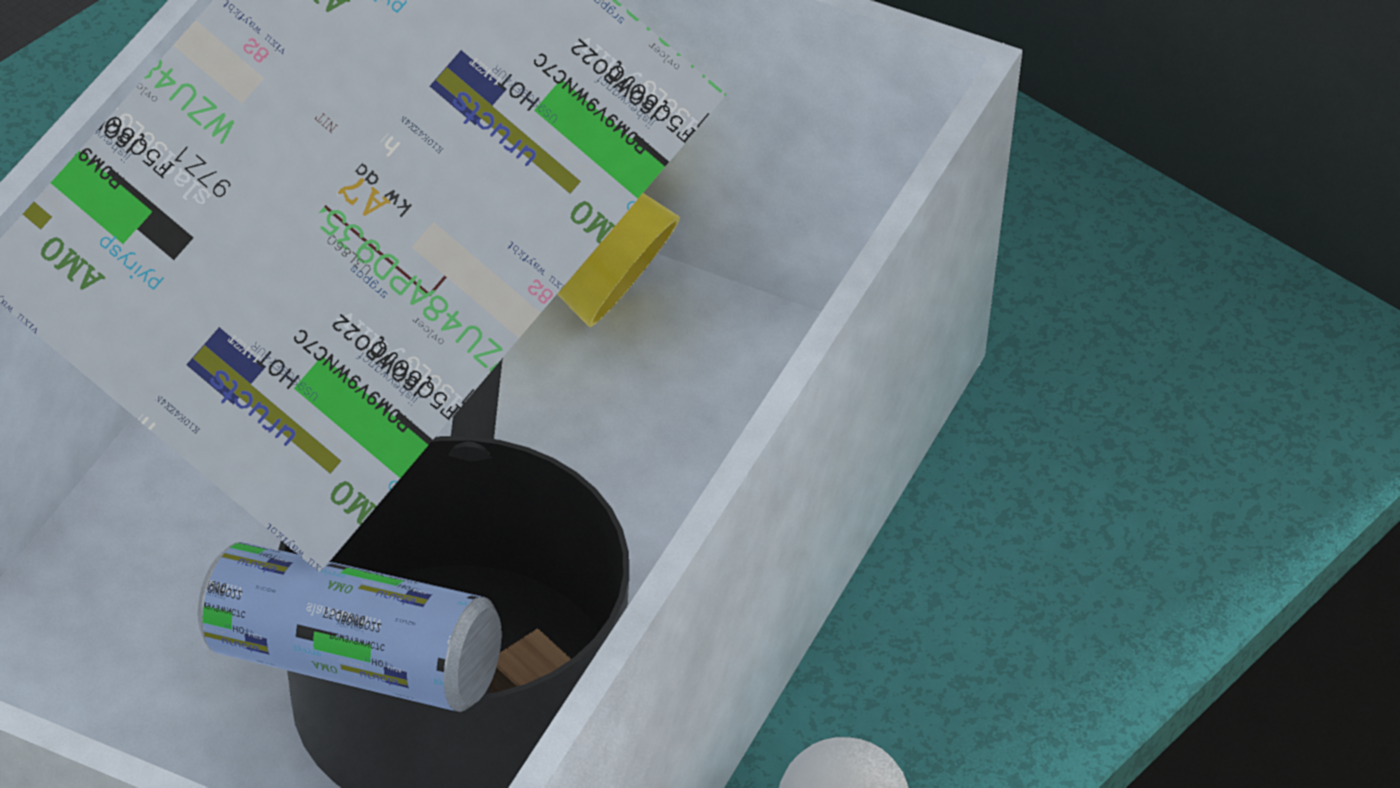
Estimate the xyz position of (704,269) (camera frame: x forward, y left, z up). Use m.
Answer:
(2.014, -0.003, 0.070)

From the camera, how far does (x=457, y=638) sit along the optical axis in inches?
63.75

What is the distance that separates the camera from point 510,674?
1763 millimetres

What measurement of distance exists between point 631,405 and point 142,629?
294 millimetres

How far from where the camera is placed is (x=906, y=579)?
1.864 m

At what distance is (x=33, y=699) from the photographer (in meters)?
1.788

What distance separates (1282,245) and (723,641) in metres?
0.531

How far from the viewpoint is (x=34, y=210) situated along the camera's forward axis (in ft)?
5.425

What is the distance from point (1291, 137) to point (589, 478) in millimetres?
439

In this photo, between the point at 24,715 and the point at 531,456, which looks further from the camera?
the point at 531,456

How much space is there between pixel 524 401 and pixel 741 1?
24.9cm

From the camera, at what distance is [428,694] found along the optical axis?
64.16 inches

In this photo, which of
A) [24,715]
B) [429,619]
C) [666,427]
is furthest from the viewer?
[666,427]

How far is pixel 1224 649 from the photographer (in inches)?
72.32

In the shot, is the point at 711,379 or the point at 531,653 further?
the point at 711,379

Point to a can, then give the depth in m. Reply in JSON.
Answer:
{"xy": [350, 626], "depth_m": 1.634}

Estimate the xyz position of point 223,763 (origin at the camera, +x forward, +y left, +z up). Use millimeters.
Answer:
(1764, 233, -181)

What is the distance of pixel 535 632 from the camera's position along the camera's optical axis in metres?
1.782
